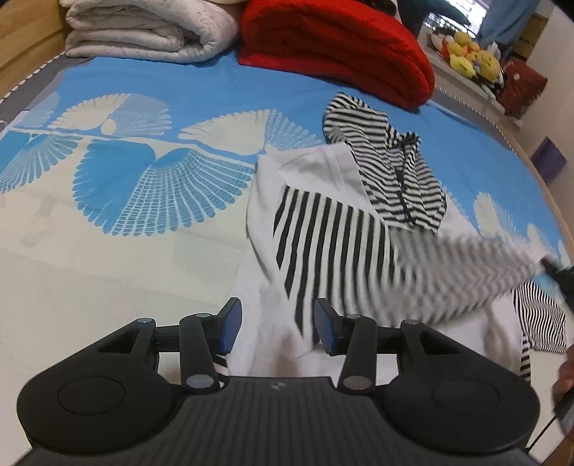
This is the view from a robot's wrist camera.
Query: Would you say the folded white quilt near column 143, row 32 or the blue patterned bed sheet near column 150, row 186 is farther from the camera?
Result: folded white quilt
Query: Farther one, the small white hoodie near column 323, row 222 or pixel column 72, row 334?
Result: small white hoodie near column 323, row 222
Query: Need depth of the folded red blanket near column 333, row 53 from the camera. Give it in mm. No need to be exact. Just the number.
Result: 548
Query: From this vantage point, how far off is pixel column 161, row 191, in mm? No need to be exact. Just the number.
Result: 313
Query: How much distance lies between the folded red blanket near column 333, row 53 and the small white hoodie near column 323, row 222, point to point, in mm? No need to be exact. Just the number.
Result: 504
Query: As seen in the photo, which lies farther from the camera: pixel column 480, row 79 or pixel column 272, row 282?
Result: pixel column 480, row 79
